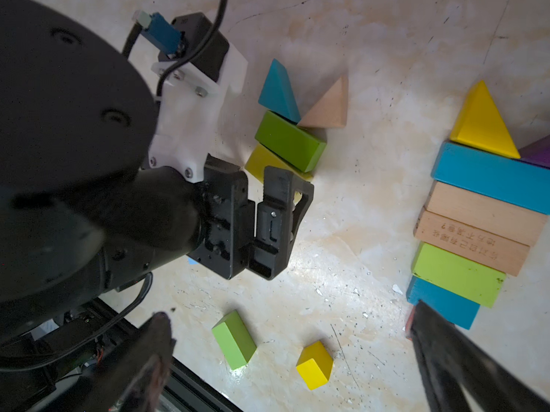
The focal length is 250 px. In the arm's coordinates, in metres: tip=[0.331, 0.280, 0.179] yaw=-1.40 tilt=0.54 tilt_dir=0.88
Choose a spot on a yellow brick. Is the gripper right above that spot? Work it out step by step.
Yellow brick: at (314, 364)
Where the gripper would land: (354, 226)
Error right in the picture ≈ -0.033 m
Error up in the picture ≈ -0.129 m
Picture right, in the arm's axes = (cos(yaw), sin(yaw)) = (cos(-1.40), sin(-1.40)) = (0.170, -0.985)
Picture up, in the arm's axes = (-sin(yaw), cos(yaw)) = (0.985, 0.170)
Move = error right × picture right + error up × picture up = -0.033 × (0.170, -0.985) + (-0.129) × (0.985, 0.170) = (-0.133, 0.011) m
Goal = tip + move = (0.331, 0.280) + (-0.133, 0.011) = (0.198, 0.291) m
Length of the move = √((-0.133)² + 0.011²) = 0.133 m
Lined up (within 0.02 m)? 0.133 ≥ 0.02, so no
